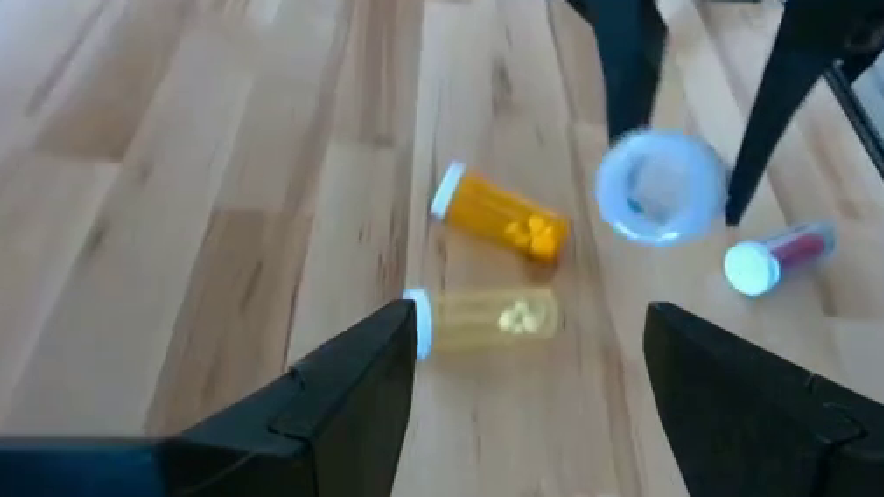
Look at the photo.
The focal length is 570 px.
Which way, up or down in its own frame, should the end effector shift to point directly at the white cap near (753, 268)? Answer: In the gripper's frame, pointing straight at the white cap near (753, 268) requires the gripper to move down.
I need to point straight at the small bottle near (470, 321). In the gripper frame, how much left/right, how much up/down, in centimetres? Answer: Go 1.9 centimeters to the left and 6.3 centimeters down.
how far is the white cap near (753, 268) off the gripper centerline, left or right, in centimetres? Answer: 12.0 centimeters to the right, roughly.
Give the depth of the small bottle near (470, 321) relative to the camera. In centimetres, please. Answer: I'd estimate 24.1 centimeters.
